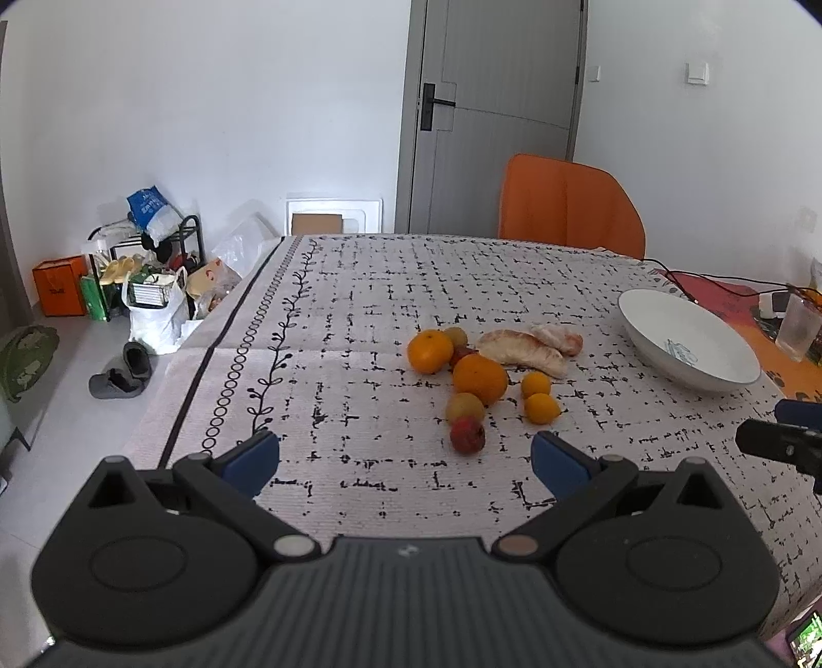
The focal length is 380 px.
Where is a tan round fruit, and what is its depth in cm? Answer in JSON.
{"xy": [463, 404], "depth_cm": 26.3}
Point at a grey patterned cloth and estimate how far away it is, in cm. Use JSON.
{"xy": [301, 353], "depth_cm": 32.6}
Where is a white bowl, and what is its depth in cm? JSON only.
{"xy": [680, 337], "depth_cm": 40.2}
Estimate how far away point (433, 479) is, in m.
0.229
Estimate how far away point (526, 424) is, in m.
0.276
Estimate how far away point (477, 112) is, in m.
1.534
